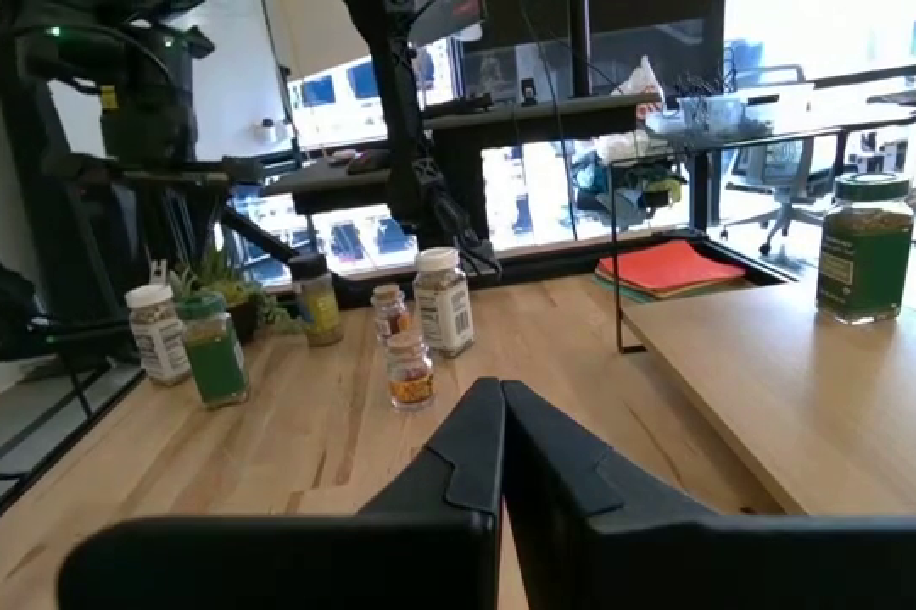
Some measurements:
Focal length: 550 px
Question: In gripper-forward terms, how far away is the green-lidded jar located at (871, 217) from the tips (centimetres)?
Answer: 29.5 centimetres forward.

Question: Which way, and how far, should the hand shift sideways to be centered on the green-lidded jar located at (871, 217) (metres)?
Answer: From here, 0.290 metres right.

